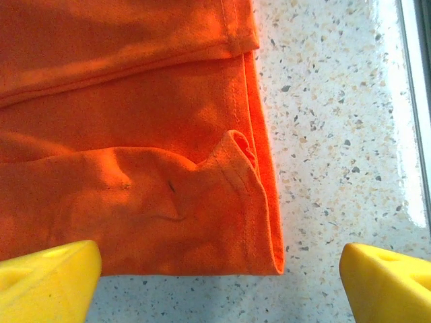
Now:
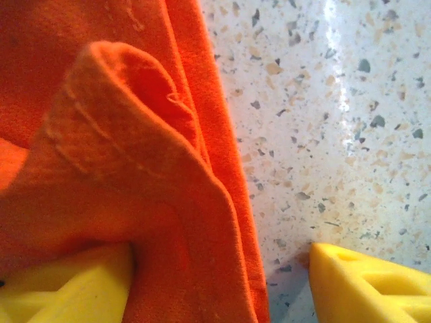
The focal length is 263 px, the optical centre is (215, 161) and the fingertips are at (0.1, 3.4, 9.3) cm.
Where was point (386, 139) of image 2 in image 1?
[361, 179]
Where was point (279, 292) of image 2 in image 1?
[300, 263]
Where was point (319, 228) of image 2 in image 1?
[325, 225]
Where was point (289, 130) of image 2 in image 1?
[309, 169]
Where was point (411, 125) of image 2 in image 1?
[374, 173]
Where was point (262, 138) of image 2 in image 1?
[295, 172]
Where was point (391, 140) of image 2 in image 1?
[363, 180]
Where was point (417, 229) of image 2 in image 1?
[384, 234]
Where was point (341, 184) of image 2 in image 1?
[337, 200]
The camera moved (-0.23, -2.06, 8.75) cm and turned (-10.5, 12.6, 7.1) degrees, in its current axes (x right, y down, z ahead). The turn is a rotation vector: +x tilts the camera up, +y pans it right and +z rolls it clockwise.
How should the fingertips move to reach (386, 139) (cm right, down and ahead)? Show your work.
In image 1: (361, 179)
Lens distortion: small
Corrected for the turn = (361, 179) rotated by (10.5, -12.6, -7.1) degrees = (292, 118)
Shift in x = 292 − 386 = -94 px
Pixels from centre = 292 − 215 = 77 px
Depth = (focal length × move right − pixels from centre × move ahead) ÷ shift = (263 × (-0.23) − 77 × 8.75) ÷ (-94) = (-60.49 − 673.75) ÷ (-94) = -734.24 ÷ (-94) = 7.8 cm
Right of the camera = (x − centre x) × depth ÷ focal length = (386 − 215) × 7.8 ÷ 263 = 5.1 cm
Down from the camera = (y − centre y) × depth ÷ focal length = (139 − 161) × 7.8 ÷ 263 = -0.7 cm
From the fingertips = (right, down, depth) − fingertips = (5.1, -0.7, 7.8) − (0.1, 3.4, 9.3) = (5.0, -4.1, -1.5) cm
Between the fingers? no
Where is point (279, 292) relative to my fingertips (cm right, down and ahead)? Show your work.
In image 1: (300, 263)
Lens distortion: small
Corrected for the turn = (300, 263) rotated by (10.5, -12.6, -7.1) degrees = (245, 201)
Shift in y = 201 − 292 = -91 px
Pixels from centre = 201 − 161 = 40 px
Depth = (focal length × move down − pixels from centre × move ahead) ÷ shift = (263 × (-2.06) − 40 × 8.75) ÷ (-91) = (-541.78 − 350) ÷ (-91) = -891.78 ÷ (-91) = 9.8 cm
Right of the camera = (x − centre x) × depth ÷ focal length = (279 − 215) × 9.8 ÷ 263 = 2.4 cm
Down from the camera = (y − centre y) × depth ÷ focal length = (292 − 161) × 9.8 ÷ 263 = 4.9 cm
From the fingertips = (right, down, depth) − fingertips = (2.4, 4.9, 9.8) − (0.1, 3.4, 9.3) = (2.3, 1.5, 0.5) cm
Between the fingers? maybe
